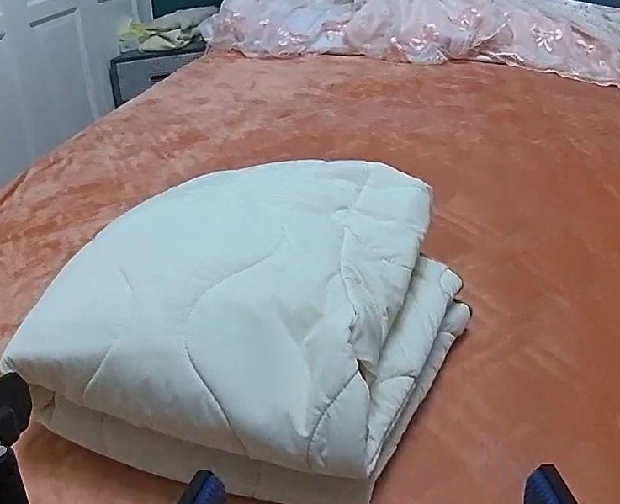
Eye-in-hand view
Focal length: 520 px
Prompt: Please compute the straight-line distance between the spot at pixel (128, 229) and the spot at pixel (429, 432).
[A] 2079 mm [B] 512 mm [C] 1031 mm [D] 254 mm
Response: [D]

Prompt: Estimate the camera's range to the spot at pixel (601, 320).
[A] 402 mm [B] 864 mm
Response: [A]

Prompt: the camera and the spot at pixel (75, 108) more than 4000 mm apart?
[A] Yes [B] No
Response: [B]

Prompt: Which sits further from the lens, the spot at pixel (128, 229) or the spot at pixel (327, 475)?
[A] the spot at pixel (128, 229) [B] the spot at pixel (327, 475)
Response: [A]

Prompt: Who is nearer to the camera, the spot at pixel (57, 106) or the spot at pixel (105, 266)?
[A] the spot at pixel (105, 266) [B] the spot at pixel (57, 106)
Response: [A]

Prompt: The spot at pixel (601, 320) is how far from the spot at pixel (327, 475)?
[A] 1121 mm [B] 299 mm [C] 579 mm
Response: [B]

